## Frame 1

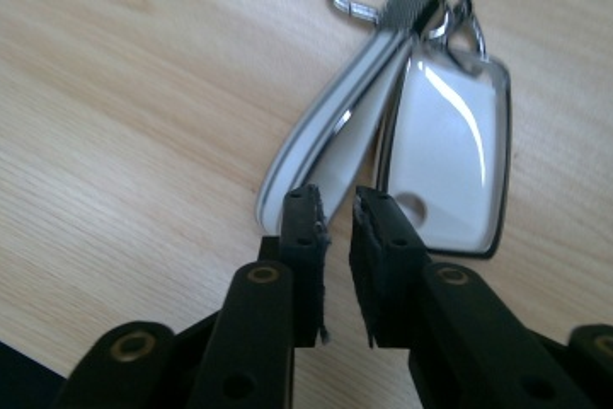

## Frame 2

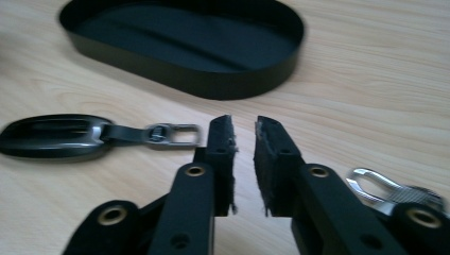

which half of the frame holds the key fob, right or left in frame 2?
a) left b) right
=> a
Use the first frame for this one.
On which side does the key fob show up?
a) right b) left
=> a
